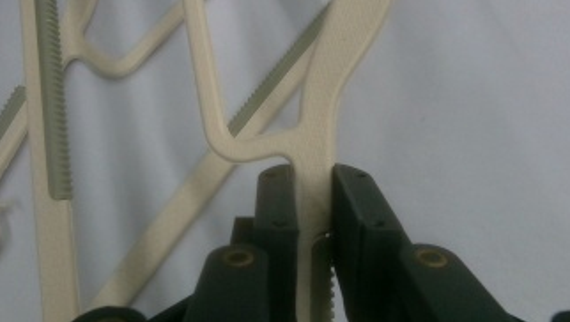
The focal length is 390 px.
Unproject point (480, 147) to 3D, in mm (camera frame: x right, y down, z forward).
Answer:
(86, -6, 171)

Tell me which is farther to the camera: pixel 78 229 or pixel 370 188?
pixel 78 229

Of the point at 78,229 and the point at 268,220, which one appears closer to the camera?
the point at 268,220

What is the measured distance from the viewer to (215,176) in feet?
0.499

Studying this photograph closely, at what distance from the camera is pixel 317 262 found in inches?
3.33

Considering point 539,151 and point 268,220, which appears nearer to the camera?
point 268,220

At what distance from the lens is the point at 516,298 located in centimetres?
16.2

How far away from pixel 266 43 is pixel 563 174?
14.4 centimetres

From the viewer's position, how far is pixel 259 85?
6.33 inches

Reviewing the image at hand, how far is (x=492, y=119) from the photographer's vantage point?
0.174 metres

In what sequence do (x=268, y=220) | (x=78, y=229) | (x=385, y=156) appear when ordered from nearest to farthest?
(x=268, y=220)
(x=78, y=229)
(x=385, y=156)

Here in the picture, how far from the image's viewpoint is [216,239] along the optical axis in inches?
5.90

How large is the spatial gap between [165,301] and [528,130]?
0.172 metres

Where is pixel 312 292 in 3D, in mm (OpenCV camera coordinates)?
(6, 29, 84)

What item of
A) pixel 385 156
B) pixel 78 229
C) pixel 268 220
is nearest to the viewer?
pixel 268 220

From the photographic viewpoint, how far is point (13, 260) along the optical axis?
139mm

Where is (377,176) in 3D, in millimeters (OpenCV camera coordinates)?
(39, 6, 163)

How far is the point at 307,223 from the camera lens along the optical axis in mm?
85

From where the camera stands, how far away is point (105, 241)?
0.145 m

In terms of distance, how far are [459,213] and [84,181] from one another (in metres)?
0.154

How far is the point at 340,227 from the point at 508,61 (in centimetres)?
14.7

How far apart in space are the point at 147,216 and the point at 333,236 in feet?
0.296

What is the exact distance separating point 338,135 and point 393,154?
0.98 inches
